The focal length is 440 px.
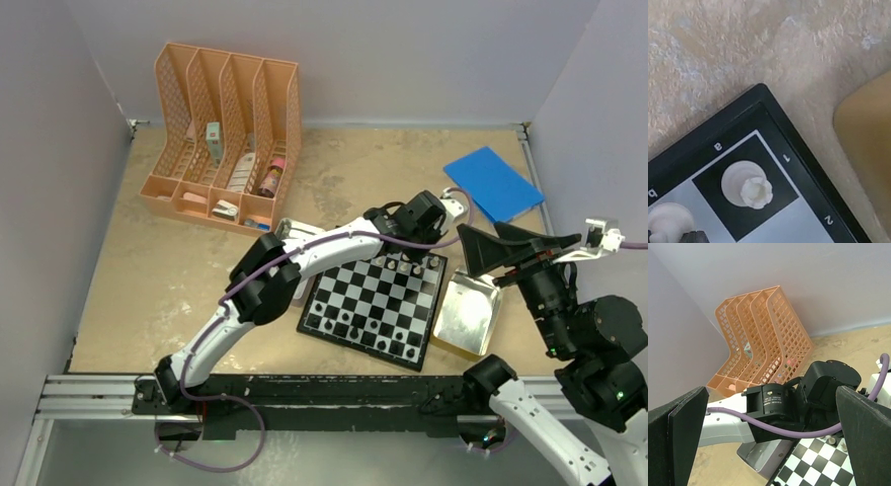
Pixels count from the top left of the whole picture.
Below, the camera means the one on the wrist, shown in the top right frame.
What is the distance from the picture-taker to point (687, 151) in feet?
0.557

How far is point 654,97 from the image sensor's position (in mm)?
183

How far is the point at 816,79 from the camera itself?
0.652ft

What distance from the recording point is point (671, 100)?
0.604 feet

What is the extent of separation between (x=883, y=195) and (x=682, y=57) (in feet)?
0.330

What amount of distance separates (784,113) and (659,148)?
5.5 cm

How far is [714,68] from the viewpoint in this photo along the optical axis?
18.9 centimetres

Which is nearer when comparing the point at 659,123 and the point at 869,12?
the point at 659,123

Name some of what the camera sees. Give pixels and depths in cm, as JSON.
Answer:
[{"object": "white rook", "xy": [746, 186], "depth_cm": 16.5}]

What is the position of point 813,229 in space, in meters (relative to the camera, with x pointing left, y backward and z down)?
(-0.017, -0.181, 0.044)

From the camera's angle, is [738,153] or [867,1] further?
[867,1]

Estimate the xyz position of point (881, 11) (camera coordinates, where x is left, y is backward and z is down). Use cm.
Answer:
(-4.7, -20.6, -4.7)

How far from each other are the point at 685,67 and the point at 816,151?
0.068 meters

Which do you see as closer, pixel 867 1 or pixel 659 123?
pixel 659 123

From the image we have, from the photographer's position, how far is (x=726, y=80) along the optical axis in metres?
0.190

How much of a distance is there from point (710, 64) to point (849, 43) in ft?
0.202

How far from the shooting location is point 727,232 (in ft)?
0.566

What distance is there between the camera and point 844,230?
18.5 cm
